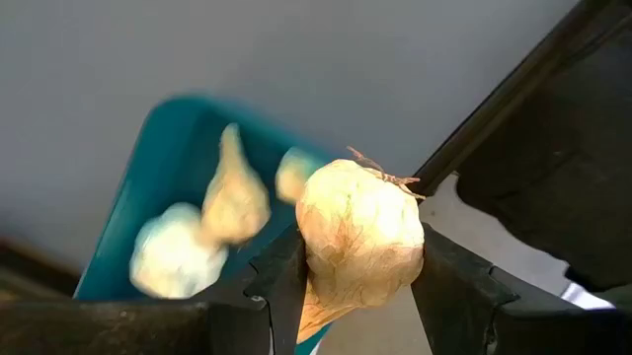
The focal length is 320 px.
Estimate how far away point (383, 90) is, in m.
0.206
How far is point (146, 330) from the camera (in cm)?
3.5
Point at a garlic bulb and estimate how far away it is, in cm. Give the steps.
Position in the image: (360, 227)
Edges: (306, 251), (421, 249)
Size in pixels = √((421 − 306)² + (251 − 249)²) = 115 px
Real size ≈ 3.2 cm
Distance from the camera = focal length × real size ÷ size in pixels = 320 × 3.2 ÷ 115 = 8.9 cm
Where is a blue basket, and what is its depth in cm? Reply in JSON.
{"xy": [174, 159], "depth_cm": 18.8}
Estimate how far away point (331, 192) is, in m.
0.091
